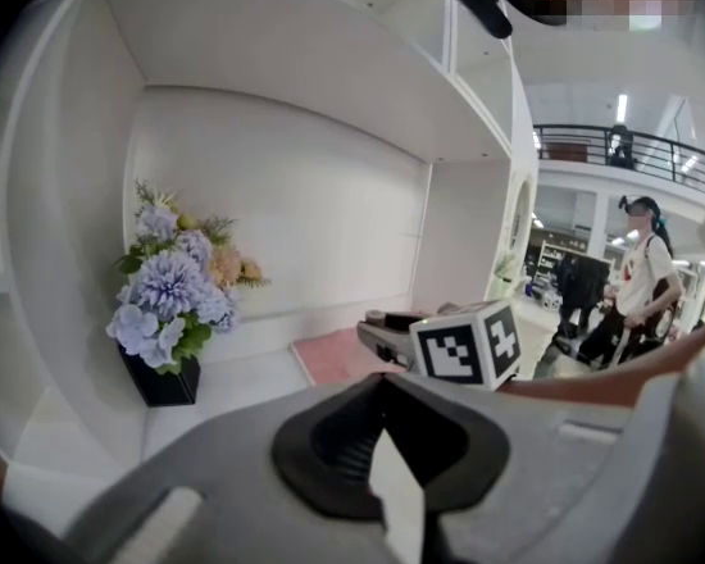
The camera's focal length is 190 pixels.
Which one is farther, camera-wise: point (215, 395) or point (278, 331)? point (278, 331)
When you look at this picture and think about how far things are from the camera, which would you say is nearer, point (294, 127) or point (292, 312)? point (294, 127)
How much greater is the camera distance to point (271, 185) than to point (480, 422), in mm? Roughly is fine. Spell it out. two hundred ninety-one millimetres
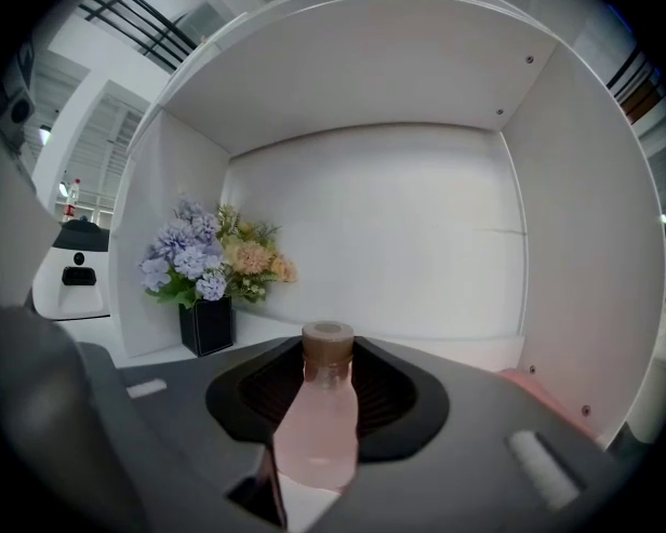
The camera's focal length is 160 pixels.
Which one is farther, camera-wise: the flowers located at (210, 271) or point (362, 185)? point (362, 185)
